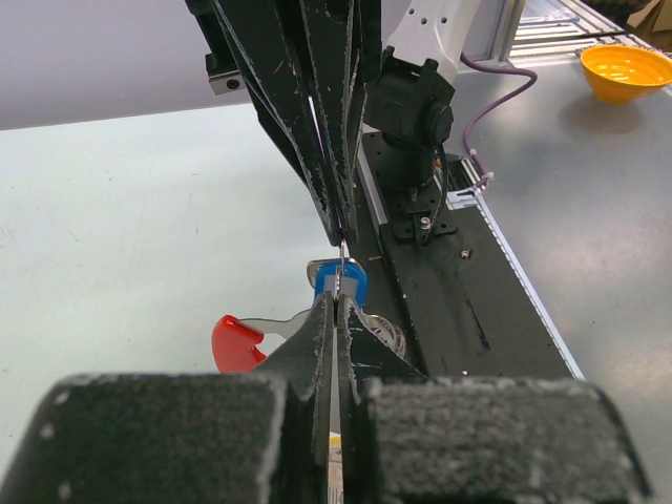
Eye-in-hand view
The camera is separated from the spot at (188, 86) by 67.3 cm.
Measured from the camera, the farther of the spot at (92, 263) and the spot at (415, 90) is the spot at (92, 263).
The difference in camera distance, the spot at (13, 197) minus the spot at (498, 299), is 12.4 cm.
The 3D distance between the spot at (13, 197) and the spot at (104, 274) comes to 20.6 cm.
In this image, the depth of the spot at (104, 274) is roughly 42.7 cm.
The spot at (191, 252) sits 44.4 cm from the camera.
